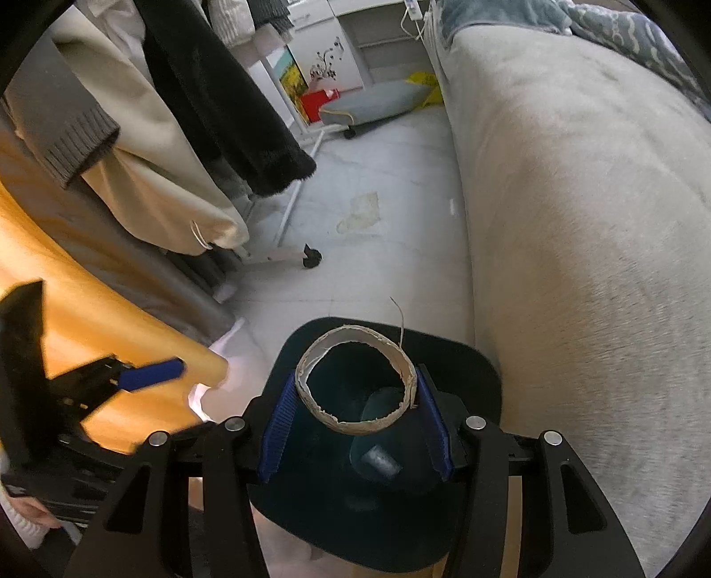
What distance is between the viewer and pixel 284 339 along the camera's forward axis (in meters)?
0.63

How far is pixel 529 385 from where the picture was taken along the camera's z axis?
0.13 m

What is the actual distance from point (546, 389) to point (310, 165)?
43.6 cm

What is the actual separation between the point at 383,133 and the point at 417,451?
104.5 cm

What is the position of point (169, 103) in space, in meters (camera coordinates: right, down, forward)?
(-0.273, -0.290, 0.254)

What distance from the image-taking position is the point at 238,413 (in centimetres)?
57.4

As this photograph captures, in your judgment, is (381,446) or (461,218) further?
(461,218)

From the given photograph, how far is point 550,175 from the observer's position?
0.435ft

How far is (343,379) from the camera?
388 mm

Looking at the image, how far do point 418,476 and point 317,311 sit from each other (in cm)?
41.6

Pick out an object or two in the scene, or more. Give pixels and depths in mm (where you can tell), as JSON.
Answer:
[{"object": "bin", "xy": [471, 360], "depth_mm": 219}, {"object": "wrapper", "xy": [381, 462]}, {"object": "wheeled rack", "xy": [284, 258], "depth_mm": 680}, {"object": "cardboard tape-roll ring", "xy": [357, 382]}, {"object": "orange fabric", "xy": [88, 333]}]

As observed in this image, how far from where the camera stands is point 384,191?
75.6cm

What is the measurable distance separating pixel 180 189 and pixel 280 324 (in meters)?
0.41

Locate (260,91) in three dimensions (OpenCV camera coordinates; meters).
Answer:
(-0.134, -0.295, 0.288)

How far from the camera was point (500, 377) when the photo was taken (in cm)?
19.0

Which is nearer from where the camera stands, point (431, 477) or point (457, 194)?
point (431, 477)

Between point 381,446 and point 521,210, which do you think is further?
point 381,446

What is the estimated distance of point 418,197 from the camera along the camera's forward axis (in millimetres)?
703
